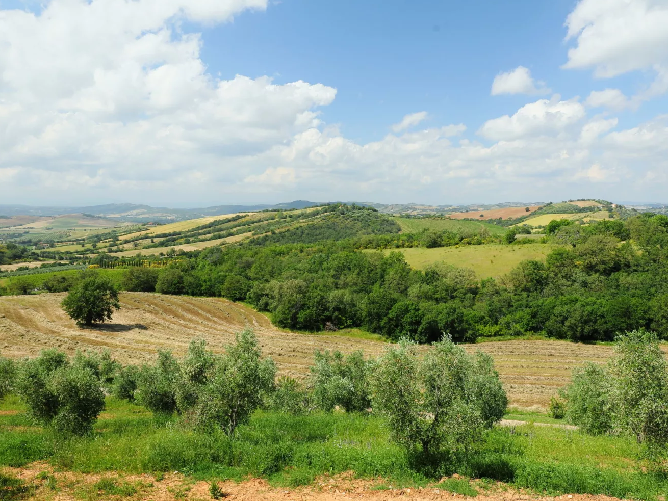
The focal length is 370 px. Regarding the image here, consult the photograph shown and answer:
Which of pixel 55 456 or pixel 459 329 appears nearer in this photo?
pixel 55 456

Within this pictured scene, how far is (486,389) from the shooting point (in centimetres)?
2467

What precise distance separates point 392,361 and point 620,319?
218 ft

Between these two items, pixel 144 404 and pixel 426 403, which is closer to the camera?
pixel 426 403

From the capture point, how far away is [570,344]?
204 ft

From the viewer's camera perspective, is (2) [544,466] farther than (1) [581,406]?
No

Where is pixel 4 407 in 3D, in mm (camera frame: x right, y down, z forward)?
(-24188, 11646, 29650)

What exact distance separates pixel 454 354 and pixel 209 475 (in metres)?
10.6

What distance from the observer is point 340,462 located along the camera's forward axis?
617 inches

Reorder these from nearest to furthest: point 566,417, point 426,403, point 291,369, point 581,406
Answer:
point 426,403 < point 581,406 < point 566,417 < point 291,369

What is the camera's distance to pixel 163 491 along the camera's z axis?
13.5m

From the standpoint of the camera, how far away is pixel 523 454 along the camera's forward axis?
686 inches

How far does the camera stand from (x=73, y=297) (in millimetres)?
68704

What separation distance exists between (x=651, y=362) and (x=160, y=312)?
83.2 meters

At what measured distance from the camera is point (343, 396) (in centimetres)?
2711

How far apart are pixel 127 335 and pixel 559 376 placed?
68.2 meters

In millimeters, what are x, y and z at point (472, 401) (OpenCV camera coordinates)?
(7387, 8004, 19424)

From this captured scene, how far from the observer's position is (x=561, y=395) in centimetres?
2938

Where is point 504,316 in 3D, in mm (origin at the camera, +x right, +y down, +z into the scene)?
(34453, 13419, 72718)

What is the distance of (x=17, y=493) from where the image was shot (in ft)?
42.4

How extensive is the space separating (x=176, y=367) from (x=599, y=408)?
1103 inches

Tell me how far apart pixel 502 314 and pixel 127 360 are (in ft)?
216

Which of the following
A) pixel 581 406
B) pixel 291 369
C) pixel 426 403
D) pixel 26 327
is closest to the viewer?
pixel 426 403
